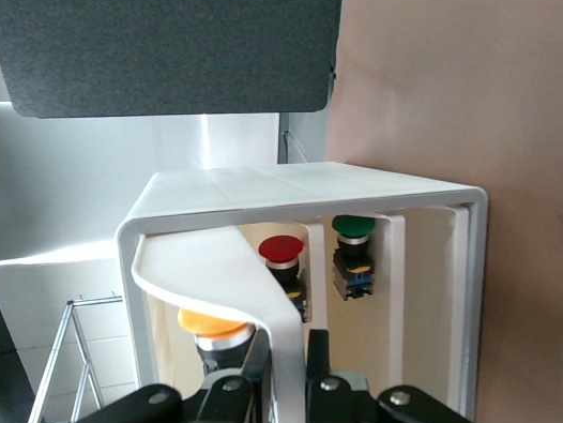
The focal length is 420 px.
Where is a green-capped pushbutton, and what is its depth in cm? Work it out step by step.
Position in the image: (353, 227)
Opposite edges: (332, 227), (374, 227)
Size in pixels = 374 - 332 = 42 px
True size ≈ 3.7 cm
Distance from the camera = focal length × true size / size in pixels = 420 × 3.7 / 42 = 37.0 cm
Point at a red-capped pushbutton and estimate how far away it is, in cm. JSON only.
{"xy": [279, 248], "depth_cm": 35.8}
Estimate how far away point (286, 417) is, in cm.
14.8
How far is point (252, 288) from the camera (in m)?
0.177
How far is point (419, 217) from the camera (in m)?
0.369
